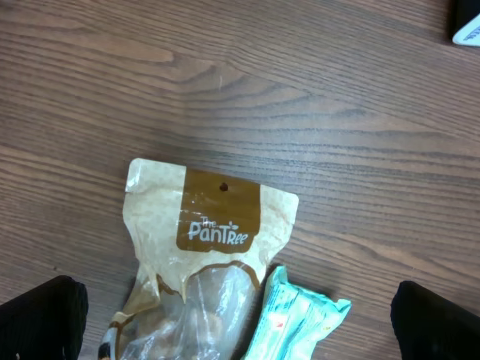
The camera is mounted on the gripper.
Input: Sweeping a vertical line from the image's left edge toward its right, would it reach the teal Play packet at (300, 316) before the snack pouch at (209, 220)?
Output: No.
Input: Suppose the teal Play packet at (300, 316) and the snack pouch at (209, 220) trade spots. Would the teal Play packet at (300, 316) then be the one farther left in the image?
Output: Yes.
